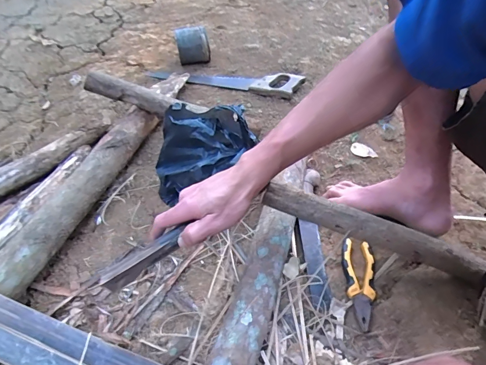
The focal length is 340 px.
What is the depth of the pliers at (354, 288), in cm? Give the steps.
Opposite edges: (362, 241), (366, 332)
True size across the line of sight ≈ 14.5 cm
Size in the image = √((366 - 362)² + (332 - 241)²) = 91 px
Depth = focal length × true size / size in the image = 340 × 14.5 / 91 = 54.2 cm
